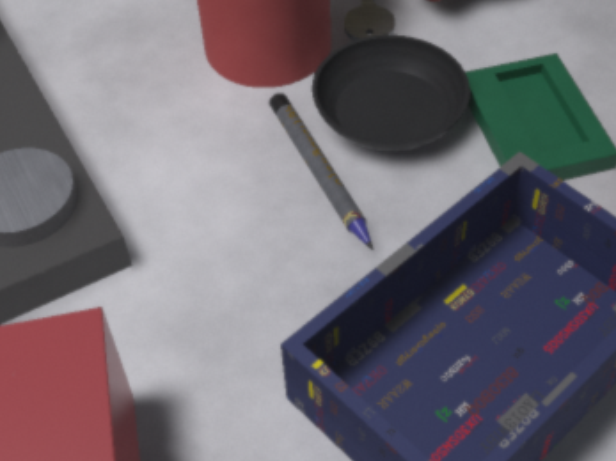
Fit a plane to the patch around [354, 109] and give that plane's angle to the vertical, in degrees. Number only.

90

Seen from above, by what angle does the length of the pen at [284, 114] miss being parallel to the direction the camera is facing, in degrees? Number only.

22

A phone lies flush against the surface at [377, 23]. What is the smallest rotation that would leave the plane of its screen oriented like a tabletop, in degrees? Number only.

1

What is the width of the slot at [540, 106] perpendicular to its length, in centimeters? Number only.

2.6

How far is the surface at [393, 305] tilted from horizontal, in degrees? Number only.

89

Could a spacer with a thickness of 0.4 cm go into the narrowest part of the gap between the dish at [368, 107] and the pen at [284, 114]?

Yes

